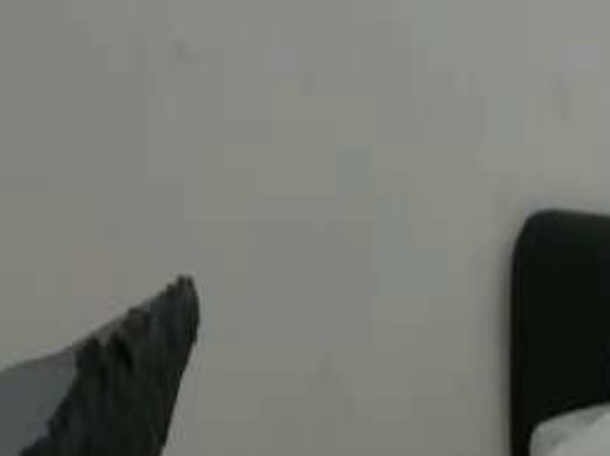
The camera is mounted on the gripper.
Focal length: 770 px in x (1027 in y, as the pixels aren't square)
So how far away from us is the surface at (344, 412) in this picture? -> 1337 mm
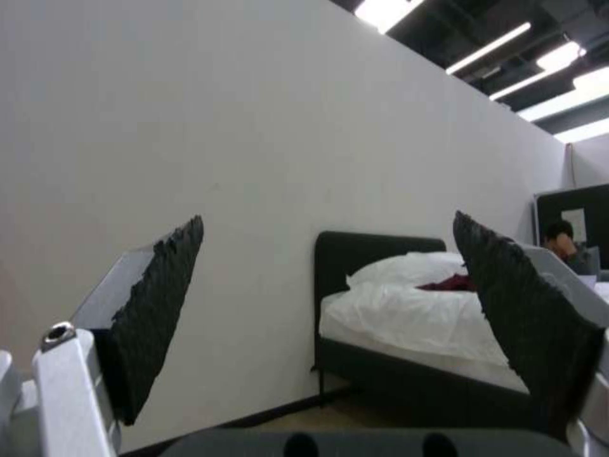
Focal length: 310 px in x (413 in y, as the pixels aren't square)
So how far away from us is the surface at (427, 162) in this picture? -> 2639 mm
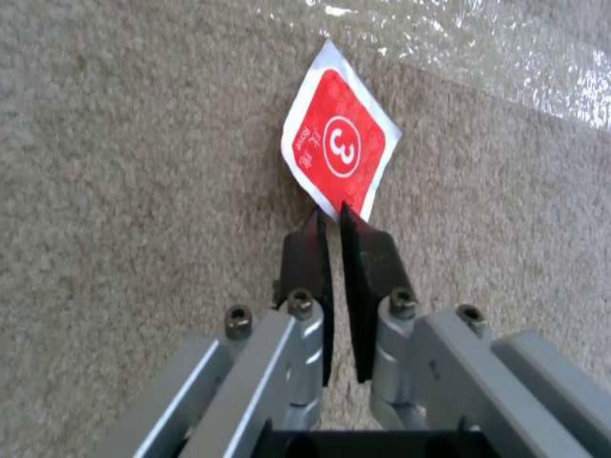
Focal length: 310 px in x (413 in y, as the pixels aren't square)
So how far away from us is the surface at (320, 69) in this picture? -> 147 mm
